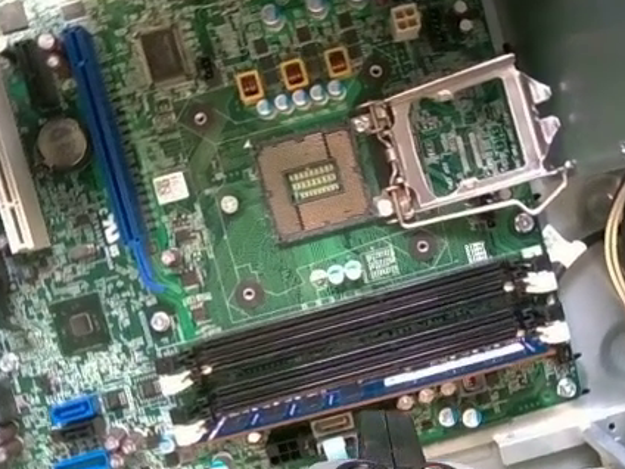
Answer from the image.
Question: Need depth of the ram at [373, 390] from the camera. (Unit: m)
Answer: About 0.215 metres.

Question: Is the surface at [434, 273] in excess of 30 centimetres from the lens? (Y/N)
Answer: N

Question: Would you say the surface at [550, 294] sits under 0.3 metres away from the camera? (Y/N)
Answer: Y

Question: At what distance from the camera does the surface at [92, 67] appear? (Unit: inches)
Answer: I'd estimate 9.3 inches.

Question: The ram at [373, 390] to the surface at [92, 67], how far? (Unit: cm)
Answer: It comes to 16.8 centimetres.

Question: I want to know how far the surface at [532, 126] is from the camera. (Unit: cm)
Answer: Looks like 21.2 centimetres.

